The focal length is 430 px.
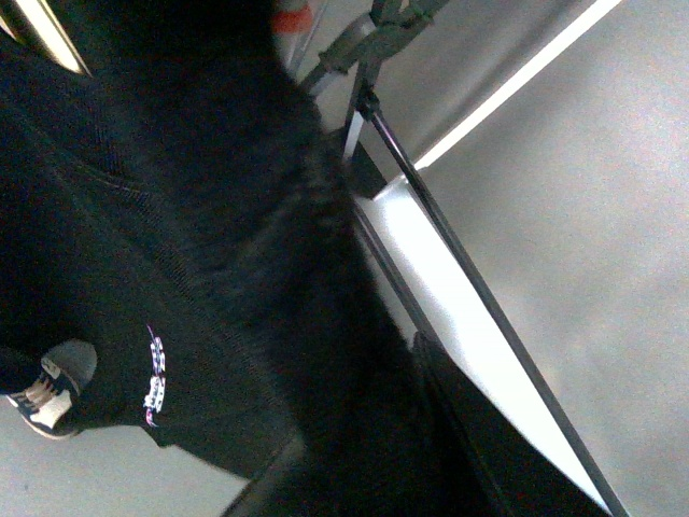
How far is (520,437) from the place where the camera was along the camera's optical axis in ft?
0.225

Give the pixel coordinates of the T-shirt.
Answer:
[206,215]

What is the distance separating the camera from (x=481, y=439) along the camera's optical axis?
67 mm

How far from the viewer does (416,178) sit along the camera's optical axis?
2.803 feet

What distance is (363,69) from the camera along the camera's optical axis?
0.765 metres

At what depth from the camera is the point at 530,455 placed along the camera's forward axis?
0.065 meters

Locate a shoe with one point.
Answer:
[38, 404]

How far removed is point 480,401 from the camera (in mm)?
75

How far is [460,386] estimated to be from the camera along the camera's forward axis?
0.079 metres

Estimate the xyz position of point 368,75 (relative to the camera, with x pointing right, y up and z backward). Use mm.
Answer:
(45, 346, -785)

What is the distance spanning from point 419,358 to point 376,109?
81.7cm

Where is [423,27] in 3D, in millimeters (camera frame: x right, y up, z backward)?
(131, 390, -702)

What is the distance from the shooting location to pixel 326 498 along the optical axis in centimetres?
5.6
